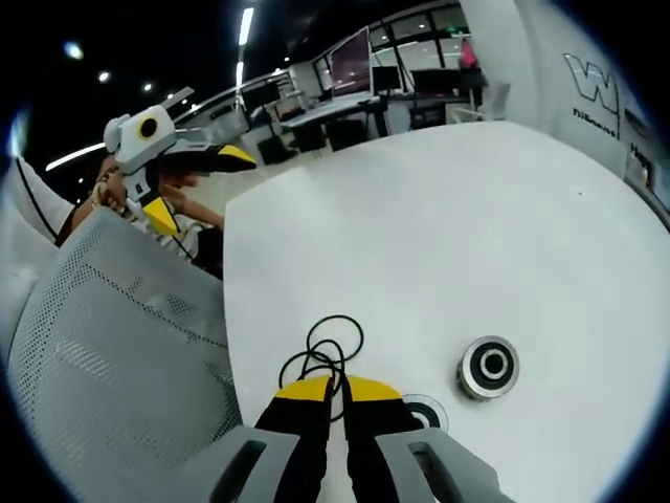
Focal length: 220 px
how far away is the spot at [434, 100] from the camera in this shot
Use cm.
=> 149.5 cm.
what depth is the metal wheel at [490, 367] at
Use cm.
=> 10.0 cm.
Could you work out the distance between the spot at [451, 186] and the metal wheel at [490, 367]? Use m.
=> 0.265 m.
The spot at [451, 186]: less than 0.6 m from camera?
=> Yep.
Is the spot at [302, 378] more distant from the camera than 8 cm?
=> Yep.
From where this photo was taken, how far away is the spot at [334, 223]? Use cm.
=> 27.4 cm.
